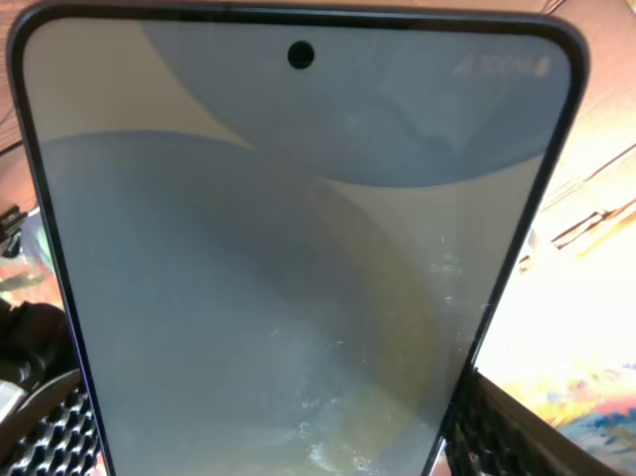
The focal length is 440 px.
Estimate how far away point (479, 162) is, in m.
0.064
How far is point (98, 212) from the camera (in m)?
0.071
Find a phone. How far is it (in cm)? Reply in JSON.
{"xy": [294, 154], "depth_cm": 6.5}
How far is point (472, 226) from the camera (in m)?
0.070
